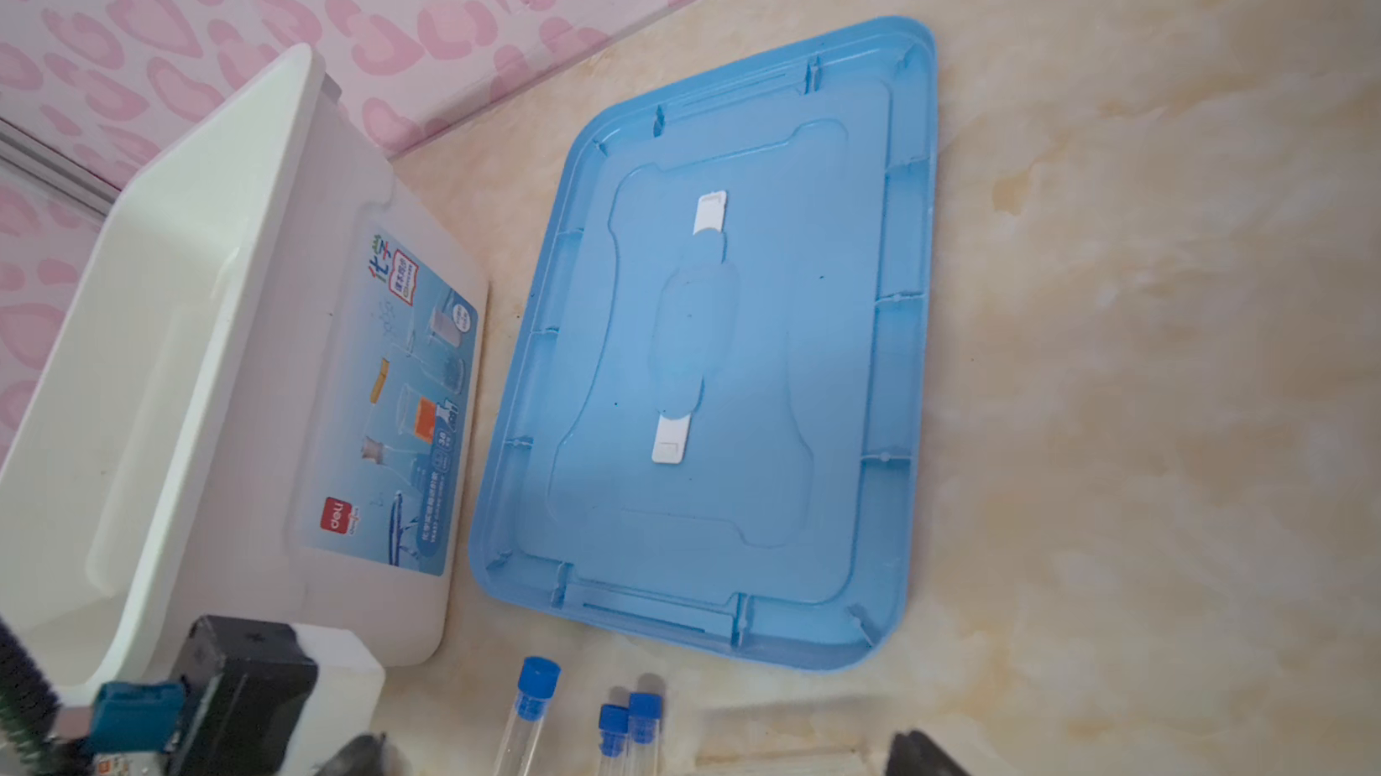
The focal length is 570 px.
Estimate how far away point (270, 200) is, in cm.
26.4
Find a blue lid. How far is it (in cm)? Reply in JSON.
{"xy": [702, 478], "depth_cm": 29.5}
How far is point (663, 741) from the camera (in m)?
0.268
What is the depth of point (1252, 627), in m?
0.186
